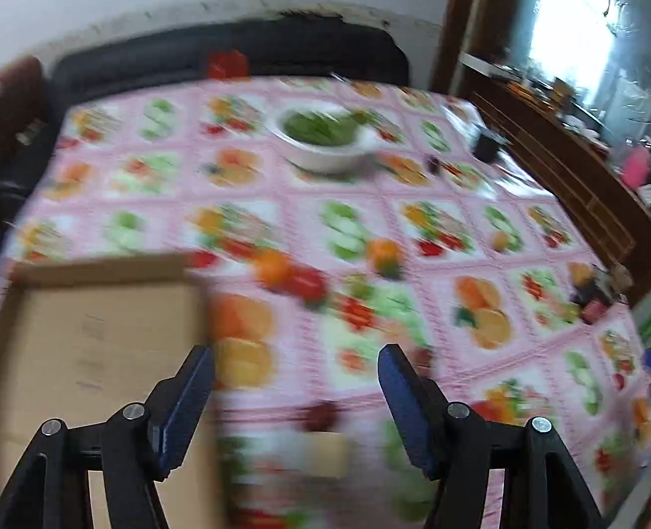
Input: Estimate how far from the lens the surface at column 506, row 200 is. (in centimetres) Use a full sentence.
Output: Looking through the camera, the surface at column 506, row 200 is about 43.6cm away.
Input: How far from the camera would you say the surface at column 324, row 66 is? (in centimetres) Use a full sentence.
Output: The camera is separated from the surface at column 324, row 66 by 125.2cm.
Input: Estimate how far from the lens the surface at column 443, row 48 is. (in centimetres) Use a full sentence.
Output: The camera is separated from the surface at column 443, row 48 by 127.4cm.
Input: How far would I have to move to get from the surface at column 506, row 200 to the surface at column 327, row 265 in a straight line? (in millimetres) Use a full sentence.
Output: distance from the surface at column 506, row 200 to the surface at column 327, row 265 is roughly 345mm
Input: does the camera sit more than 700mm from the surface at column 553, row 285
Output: nope
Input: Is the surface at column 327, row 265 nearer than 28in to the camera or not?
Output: yep
